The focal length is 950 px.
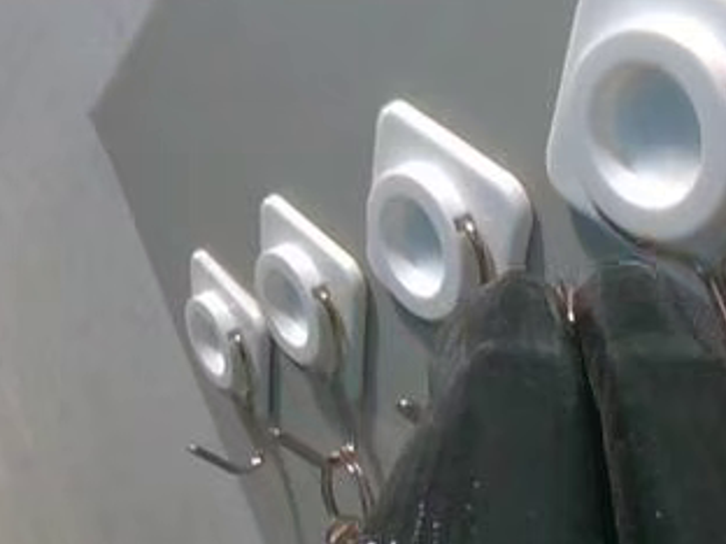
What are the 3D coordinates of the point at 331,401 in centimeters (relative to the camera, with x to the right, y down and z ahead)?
(-0.7, 3.2, 24.3)

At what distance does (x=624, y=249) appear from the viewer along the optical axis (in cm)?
13.7

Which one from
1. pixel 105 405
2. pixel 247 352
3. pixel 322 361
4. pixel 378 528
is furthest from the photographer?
pixel 105 405

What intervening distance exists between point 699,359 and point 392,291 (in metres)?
0.13

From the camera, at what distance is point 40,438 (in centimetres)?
62.8

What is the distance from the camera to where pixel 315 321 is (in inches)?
8.90

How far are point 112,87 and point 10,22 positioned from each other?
10.7cm

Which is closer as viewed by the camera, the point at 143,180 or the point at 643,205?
the point at 643,205

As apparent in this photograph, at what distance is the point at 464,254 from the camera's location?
16.8 cm

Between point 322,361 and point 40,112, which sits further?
point 40,112

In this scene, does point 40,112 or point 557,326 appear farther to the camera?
point 40,112

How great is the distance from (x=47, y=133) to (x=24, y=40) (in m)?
0.04

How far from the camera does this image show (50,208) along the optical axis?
1.460ft

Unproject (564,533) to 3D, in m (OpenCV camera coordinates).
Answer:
(0.013, 0.017, 0.060)

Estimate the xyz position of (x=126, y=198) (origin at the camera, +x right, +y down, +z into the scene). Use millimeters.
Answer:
(-82, -26, 347)

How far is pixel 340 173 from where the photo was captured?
0.21 meters

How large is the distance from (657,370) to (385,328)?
0.14m

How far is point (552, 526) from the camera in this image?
6.1 centimetres

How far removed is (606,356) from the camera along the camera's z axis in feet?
0.25

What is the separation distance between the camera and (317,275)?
0.736 feet

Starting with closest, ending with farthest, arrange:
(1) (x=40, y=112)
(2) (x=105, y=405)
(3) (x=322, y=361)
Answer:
(3) (x=322, y=361)
(1) (x=40, y=112)
(2) (x=105, y=405)

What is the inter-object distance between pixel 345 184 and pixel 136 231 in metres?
0.16

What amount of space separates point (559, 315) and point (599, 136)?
0.159 feet
